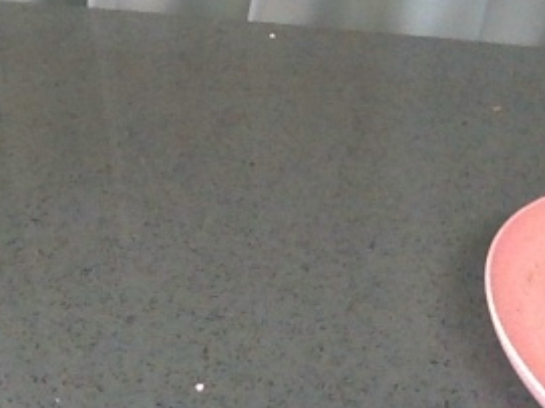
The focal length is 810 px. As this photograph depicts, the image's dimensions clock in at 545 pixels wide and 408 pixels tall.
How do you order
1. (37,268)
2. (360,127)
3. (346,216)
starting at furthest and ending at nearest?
1. (360,127)
2. (346,216)
3. (37,268)

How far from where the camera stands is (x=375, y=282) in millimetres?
458

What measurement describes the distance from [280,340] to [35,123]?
265mm

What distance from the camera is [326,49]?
69.8cm

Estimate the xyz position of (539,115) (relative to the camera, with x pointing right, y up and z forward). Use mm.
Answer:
(199, 67, 619)

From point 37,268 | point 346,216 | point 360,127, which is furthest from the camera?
point 360,127

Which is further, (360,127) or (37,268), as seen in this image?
(360,127)

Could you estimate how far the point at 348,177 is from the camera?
538 millimetres

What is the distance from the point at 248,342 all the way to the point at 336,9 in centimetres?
40.7

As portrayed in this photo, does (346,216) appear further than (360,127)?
No

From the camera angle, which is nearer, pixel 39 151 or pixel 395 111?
pixel 39 151

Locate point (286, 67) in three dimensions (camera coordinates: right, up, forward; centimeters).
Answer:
(1.1, 11.4, 66.6)

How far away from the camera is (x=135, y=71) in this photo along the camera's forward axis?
2.117 feet

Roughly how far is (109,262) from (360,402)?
0.16 meters

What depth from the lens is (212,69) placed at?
25.81 inches

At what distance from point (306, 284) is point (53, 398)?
15.0 cm

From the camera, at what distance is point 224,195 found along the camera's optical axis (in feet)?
1.68

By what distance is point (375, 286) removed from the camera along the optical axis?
1.492ft

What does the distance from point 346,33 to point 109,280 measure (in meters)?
0.38

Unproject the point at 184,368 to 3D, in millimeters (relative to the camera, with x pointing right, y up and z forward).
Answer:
(-44, -80, 399)

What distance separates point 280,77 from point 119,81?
0.13 metres

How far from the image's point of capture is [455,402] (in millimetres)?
396

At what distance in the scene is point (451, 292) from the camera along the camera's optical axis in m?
0.45
